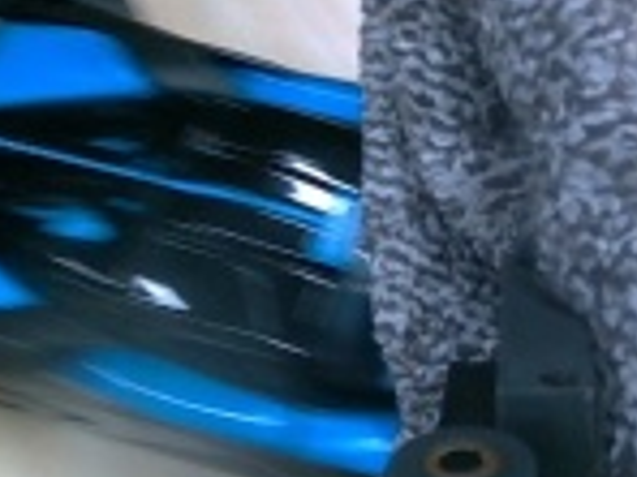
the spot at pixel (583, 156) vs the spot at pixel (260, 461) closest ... spot at pixel (583, 156)
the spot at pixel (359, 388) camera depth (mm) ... 117
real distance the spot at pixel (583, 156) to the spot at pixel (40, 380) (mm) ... 95
